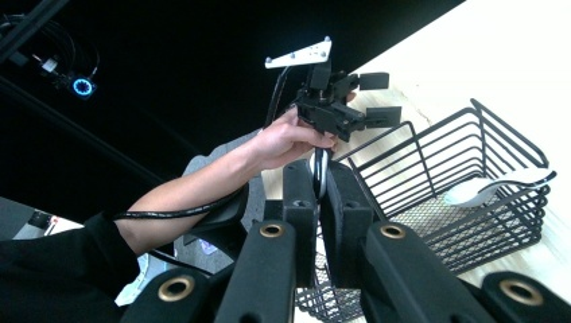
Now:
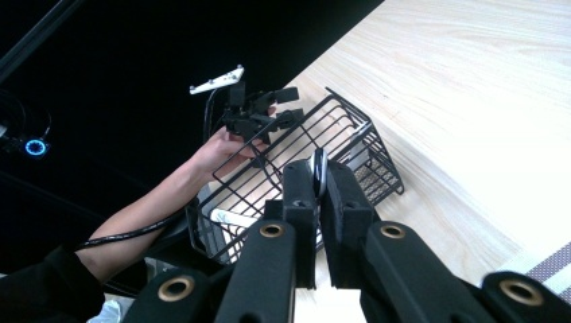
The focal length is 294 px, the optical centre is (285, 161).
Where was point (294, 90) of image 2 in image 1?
[384, 77]
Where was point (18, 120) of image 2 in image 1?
[67, 56]
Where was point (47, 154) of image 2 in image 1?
[93, 95]
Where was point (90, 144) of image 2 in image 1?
[134, 90]
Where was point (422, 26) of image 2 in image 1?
out of view
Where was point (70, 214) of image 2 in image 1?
[110, 159]
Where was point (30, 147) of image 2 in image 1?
[77, 86]
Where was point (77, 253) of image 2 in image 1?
[116, 223]
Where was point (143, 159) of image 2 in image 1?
[184, 112]
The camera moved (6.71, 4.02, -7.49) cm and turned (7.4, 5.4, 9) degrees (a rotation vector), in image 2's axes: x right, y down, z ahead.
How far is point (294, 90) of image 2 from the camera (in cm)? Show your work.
Same point in image 1: (384, 77)
Lens distortion: small
Corrected for the turn = (384, 77) rotated by (-7.4, -5.4, -9) degrees = (341, 107)
Disparity in x = 341 − 294 = 47 px
Pixels from centre = 341 − 285 = 56 px
Depth = (focal length × move right − pixels from centre × move ahead) / disparity = (294 × 6.71 − 56 × (-7.49)) / 47 = (1972.74 − (-419.44)) / 47 = 2392.18 / 47 = 50.9 cm
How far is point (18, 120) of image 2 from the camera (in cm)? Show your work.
Same point in image 1: (67, 56)
Lens distortion: small
Corrected for the turn = (67, 56) rotated by (-7.4, -5.4, -9) degrees = (17, 129)
Disparity in y = 129 − 120 = 9 px, too small to triangulate
Depth ≈ 104.8 cm
